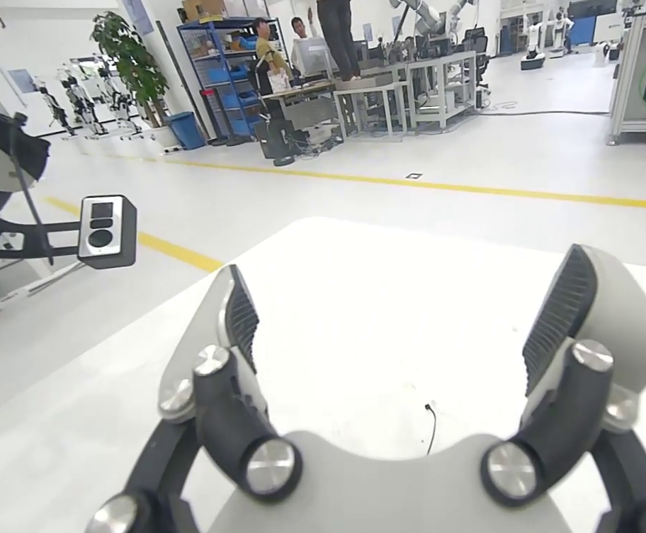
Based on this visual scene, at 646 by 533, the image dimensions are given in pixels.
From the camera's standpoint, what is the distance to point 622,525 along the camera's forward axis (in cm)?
5.3

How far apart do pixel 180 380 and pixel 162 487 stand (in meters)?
0.023

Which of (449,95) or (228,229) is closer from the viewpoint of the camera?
(228,229)

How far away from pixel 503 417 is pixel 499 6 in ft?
22.041

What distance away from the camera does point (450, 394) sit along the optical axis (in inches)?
12.08

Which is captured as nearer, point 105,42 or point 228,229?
point 228,229

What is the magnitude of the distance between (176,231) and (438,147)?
2.581m

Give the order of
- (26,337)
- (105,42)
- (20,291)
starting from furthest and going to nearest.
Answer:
(105,42), (20,291), (26,337)

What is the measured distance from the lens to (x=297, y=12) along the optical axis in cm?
542.7

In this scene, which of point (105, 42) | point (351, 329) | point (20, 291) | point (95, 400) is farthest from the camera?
point (105, 42)

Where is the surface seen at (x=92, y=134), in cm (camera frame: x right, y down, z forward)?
(-389.4, -237.3, 648.6)

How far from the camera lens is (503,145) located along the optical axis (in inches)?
107.06

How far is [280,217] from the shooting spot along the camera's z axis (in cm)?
259.3

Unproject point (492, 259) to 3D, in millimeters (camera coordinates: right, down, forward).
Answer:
(269, -12, 454)

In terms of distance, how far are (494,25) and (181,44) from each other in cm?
491.0

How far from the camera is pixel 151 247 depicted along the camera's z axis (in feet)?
8.763

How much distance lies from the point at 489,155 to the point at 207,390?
3121 millimetres

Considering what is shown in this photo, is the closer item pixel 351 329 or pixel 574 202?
pixel 351 329

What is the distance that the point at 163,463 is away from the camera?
8.0 cm

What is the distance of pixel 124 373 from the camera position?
19.07 inches

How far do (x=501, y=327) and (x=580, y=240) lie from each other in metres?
1.490

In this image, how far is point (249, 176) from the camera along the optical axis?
12.322 feet

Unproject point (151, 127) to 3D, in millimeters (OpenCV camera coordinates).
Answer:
(-2673, -2309, 5779)
